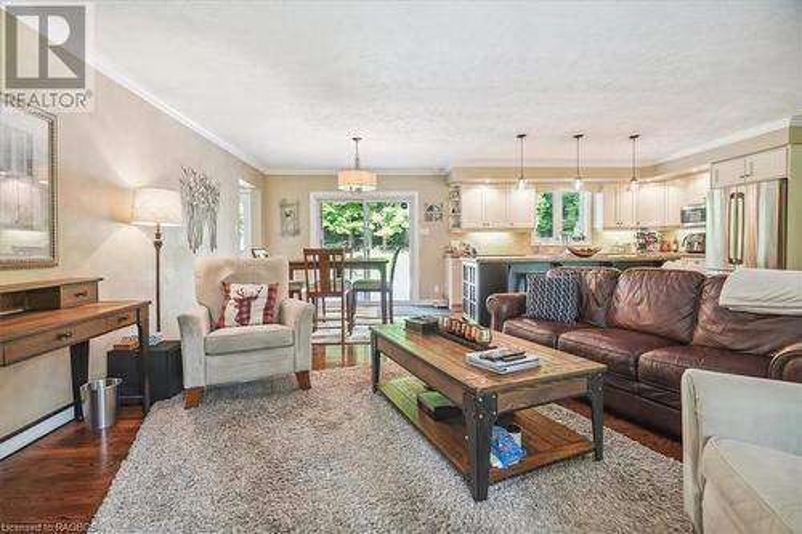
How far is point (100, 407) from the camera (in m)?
2.396
